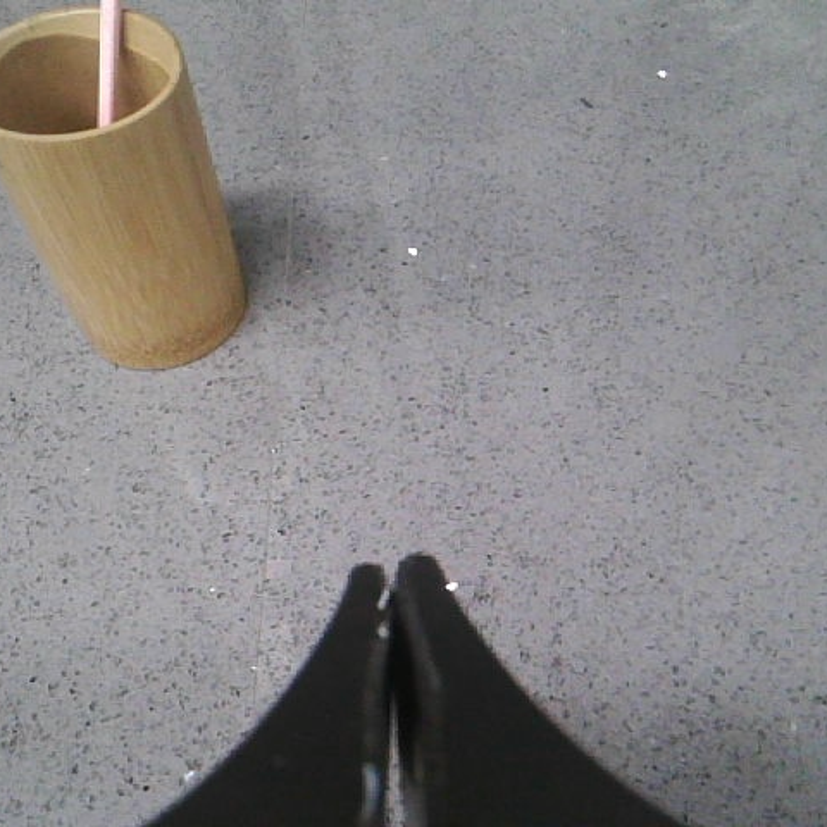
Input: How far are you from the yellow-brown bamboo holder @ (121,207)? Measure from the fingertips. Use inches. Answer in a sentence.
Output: The distance from the fingertips to the yellow-brown bamboo holder @ (121,207) is 9.4in.
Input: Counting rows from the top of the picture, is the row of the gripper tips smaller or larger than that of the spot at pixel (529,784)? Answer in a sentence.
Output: The row number is smaller for the gripper tips.
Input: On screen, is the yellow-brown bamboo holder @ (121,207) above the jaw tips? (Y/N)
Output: Y.
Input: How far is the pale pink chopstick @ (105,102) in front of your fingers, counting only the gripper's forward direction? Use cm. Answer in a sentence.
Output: The axial distance from the jaws to the pale pink chopstick @ (105,102) is 25.1cm.
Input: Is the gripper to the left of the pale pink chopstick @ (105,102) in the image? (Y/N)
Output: N
